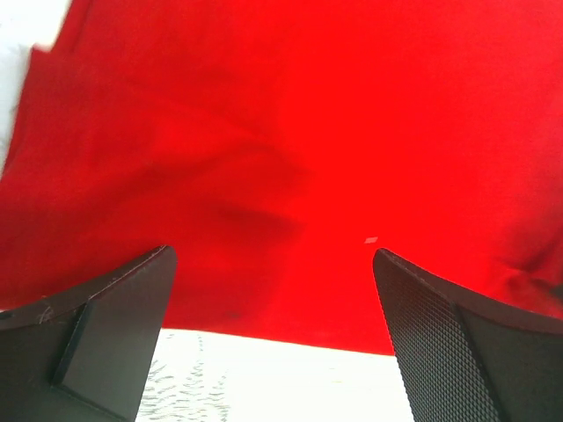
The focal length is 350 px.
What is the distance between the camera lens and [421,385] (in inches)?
3.98

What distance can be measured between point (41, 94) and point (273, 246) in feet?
0.40

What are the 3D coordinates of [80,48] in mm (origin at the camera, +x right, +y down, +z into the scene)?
(-73, -62, 129)

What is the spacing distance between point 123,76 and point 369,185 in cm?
14.5

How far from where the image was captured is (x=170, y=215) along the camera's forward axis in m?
0.16

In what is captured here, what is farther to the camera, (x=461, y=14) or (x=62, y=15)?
(x=461, y=14)

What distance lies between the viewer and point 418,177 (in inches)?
8.94

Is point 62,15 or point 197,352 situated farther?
point 197,352

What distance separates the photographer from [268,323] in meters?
0.20

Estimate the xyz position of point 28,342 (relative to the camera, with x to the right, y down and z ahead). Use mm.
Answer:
(-45, 24, 63)

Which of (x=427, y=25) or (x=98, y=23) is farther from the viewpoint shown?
(x=427, y=25)

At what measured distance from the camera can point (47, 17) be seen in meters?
0.12

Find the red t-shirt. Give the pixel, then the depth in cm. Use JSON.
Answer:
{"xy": [290, 132], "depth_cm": 17.8}

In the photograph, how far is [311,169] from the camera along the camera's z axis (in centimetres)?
18.9

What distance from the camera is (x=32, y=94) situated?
12.6 cm

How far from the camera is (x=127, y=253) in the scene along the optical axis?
15.6 centimetres

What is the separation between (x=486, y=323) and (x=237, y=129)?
12.8cm

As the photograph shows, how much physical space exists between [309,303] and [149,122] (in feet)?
0.45
